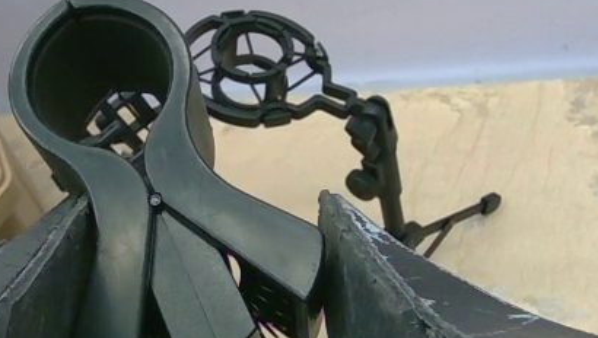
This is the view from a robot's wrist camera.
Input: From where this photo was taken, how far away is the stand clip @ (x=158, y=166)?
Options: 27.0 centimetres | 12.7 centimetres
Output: 12.7 centimetres
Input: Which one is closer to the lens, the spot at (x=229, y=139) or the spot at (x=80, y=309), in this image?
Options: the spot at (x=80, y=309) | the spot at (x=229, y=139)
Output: the spot at (x=80, y=309)
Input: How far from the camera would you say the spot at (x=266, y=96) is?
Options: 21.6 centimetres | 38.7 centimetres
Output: 38.7 centimetres
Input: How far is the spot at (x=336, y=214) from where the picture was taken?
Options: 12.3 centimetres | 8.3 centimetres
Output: 12.3 centimetres
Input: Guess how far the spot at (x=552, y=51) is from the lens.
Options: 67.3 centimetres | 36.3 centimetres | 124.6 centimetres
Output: 67.3 centimetres
